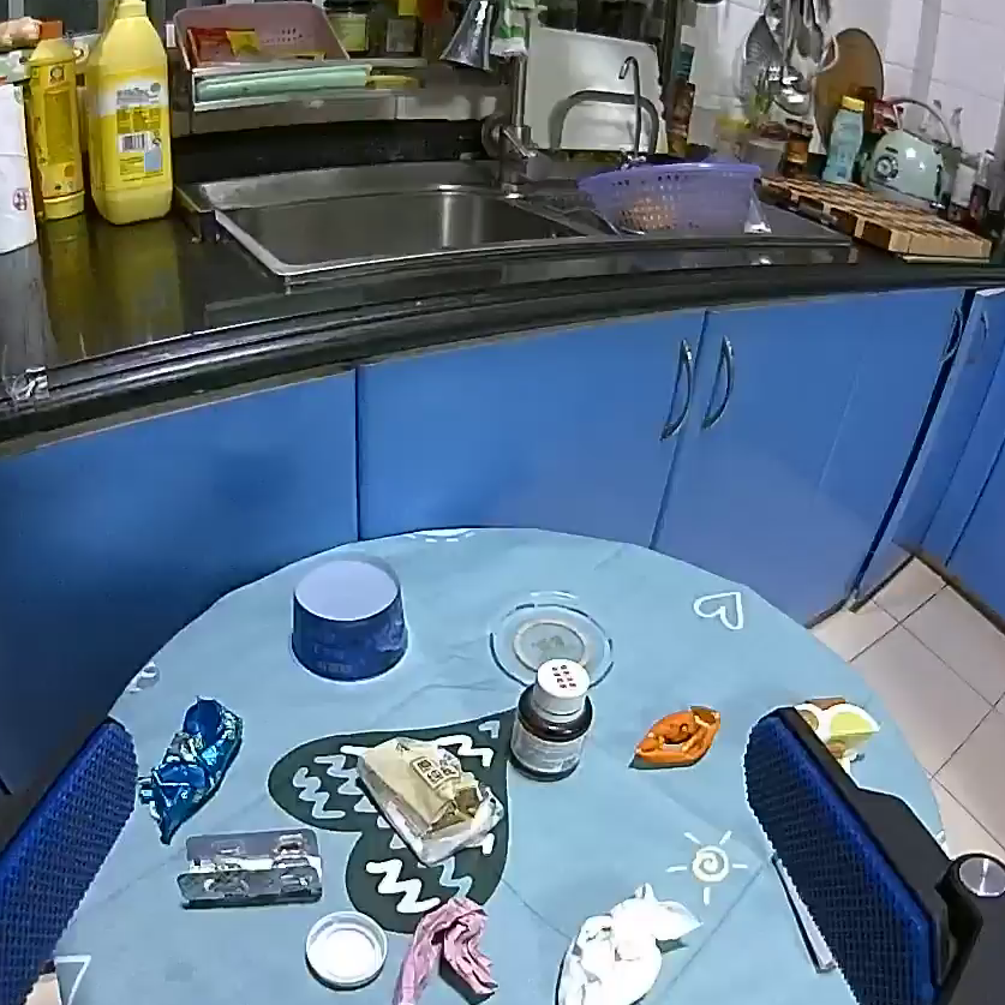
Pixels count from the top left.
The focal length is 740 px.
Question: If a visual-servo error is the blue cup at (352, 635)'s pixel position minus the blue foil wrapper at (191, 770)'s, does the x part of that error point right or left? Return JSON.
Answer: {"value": "right"}

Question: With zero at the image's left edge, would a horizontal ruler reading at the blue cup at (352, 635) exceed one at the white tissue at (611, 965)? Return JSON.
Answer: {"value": "no"}

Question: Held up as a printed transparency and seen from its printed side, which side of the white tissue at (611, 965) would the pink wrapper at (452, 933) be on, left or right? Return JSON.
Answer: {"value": "left"}

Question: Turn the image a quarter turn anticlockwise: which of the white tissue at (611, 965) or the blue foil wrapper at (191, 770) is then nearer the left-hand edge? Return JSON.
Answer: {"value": "the blue foil wrapper"}

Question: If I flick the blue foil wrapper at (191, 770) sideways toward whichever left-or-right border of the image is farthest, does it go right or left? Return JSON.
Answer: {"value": "right"}

